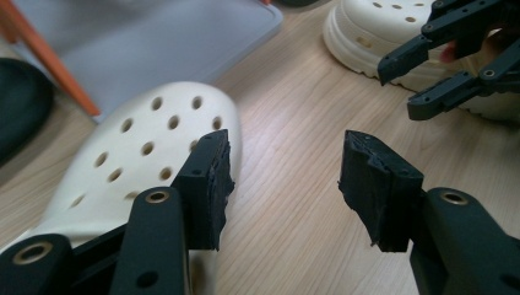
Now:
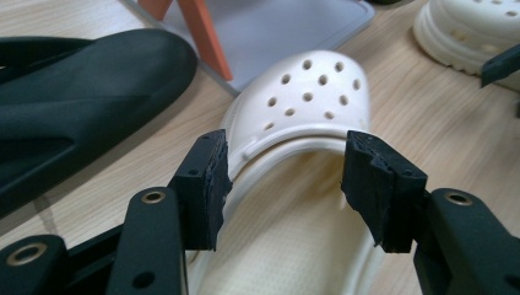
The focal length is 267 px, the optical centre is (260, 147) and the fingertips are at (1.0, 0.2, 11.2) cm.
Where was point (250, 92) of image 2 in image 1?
[84, 144]
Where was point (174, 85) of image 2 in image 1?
[17, 127]
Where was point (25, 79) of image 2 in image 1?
out of view
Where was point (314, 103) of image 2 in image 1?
[153, 157]
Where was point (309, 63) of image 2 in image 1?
[160, 101]
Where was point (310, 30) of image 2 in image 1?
[207, 43]
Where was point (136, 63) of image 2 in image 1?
out of view
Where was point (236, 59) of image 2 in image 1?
[105, 88]
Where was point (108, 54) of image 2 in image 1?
out of view
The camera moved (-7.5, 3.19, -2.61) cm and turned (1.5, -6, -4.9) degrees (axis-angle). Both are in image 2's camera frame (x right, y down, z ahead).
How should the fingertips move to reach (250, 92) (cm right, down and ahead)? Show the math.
Match in image 1: (84, 144)
Lens distortion: small
Without the rotation = (84, 144) rotated by (-1.5, 6, 4.9) degrees = (122, 138)
Shift in x = 122 - 250 = -128 px
Pixels from centre = 122 - 260 = -138 px
Depth = (focal length * move right - pixels from centre * move ahead) / shift = (267 * (-7.5) - (-138) * (-2.61)) / (-128) = (-2002.5 - 360.18) / (-128) = -2362.68 / (-128) = 18.5 cm
Right of the camera = (x - centre x) * depth / focal length = (250 - 260) * 18.5 / 267 = -0.7 cm
Down from the camera = (y - centre y) * depth / focal length = (92 - 147) * 18.5 / 267 = -3.8 cm
Offset = (right, down, depth) - fingertips = (-0.7, -3.8, 18.5) - (1.0, 0.2, 11.2) = (-1.7, -4.0, 7.3) cm
Is that point where the fingertips would close? no
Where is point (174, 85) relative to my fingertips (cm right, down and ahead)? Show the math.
Match in image 1: (17, 127)
Lens distortion: small
Without the rotation = (17, 127) rotated by (-1.5, 6, 4.9) degrees = (66, 118)
Shift in x = 66 - 174 = -108 px
Pixels from centre = 66 - 260 = -194 px
Depth = (focal length * move right - pixels from centre * move ahead) / shift = (267 * (-7.5) - (-194) * (-2.61)) / (-108) = (-2002.5 - 506.34) / (-108) = -2508.84 / (-108) = 23.2 cm
Right of the camera = (x - centre x) * depth / focal length = (174 - 260) * 23.2 / 267 = -7.5 cm
Down from the camera = (y - centre y) * depth / focal length = (85 - 147) * 23.2 / 267 = -5.4 cm
Offset = (right, down, depth) - fingertips = (-7.5, -5.4, 23.2) - (1.0, 0.2, 11.2) = (-8.5, -5.6, 12.0) cm
Is that point where the fingertips would close? no
